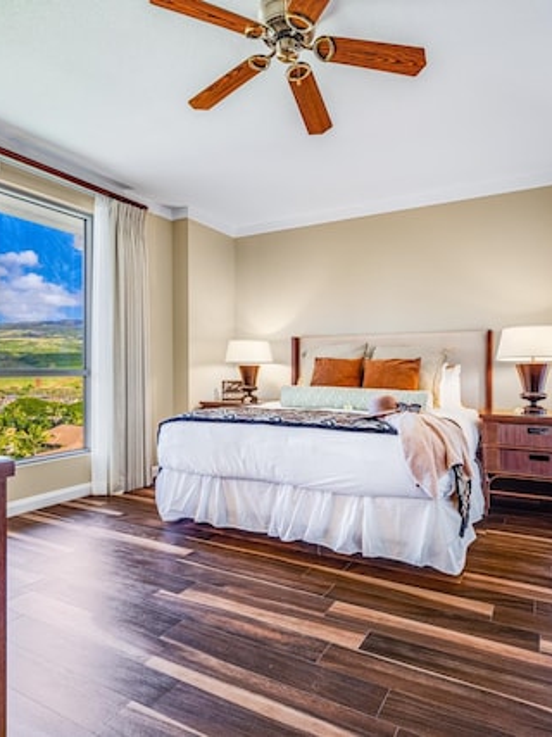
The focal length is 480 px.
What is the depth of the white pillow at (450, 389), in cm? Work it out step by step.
Endpoints: (450, 363), (450, 410)
True size ≈ 36.3 cm
Size in pixels = 410 − 363 = 47 px
Distance from the camera = focal length × true size ÷ size in pixels = 480 × 36.3 ÷ 47 = 370.7 cm
